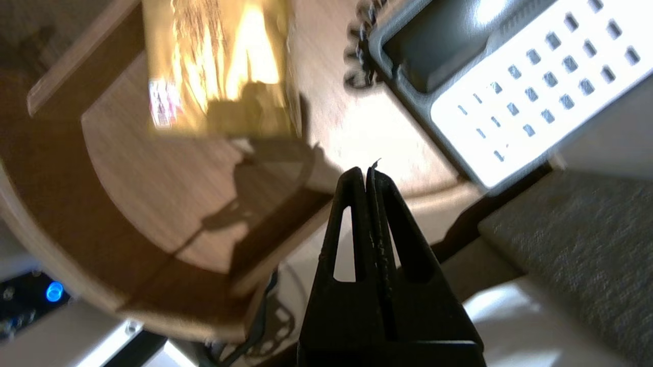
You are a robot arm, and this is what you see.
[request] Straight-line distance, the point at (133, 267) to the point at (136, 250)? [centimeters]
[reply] Straight line: 2.4 cm.
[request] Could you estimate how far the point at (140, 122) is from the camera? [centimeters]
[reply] Roughly 36.6 cm.
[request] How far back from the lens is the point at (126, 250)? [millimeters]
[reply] 352 mm from the camera.
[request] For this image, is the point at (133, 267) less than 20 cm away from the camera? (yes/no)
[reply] no
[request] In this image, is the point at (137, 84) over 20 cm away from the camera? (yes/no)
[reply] yes
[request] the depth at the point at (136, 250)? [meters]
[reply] Depth: 0.361 m.
